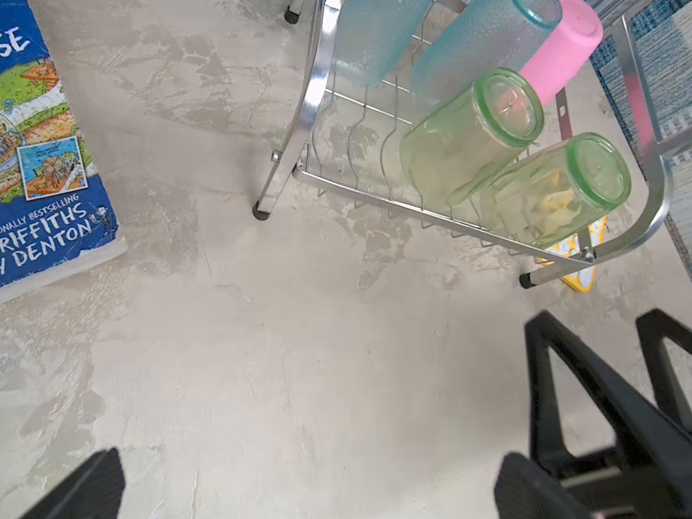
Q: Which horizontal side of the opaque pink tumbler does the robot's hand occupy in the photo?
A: left
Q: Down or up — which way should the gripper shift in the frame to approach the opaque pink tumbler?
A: up
